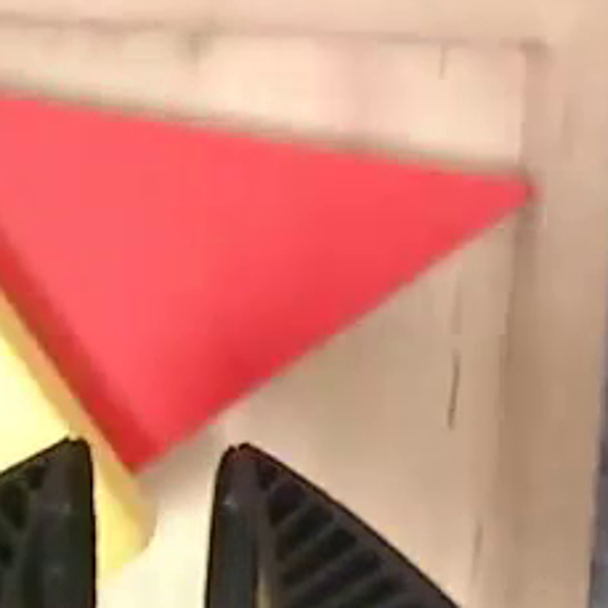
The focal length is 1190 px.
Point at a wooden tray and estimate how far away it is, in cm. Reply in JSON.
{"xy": [450, 412], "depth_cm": 15.6}
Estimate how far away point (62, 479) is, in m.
0.114
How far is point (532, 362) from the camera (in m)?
0.148
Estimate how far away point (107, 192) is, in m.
0.144
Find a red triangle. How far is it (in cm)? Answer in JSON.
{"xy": [179, 258], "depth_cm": 14.5}
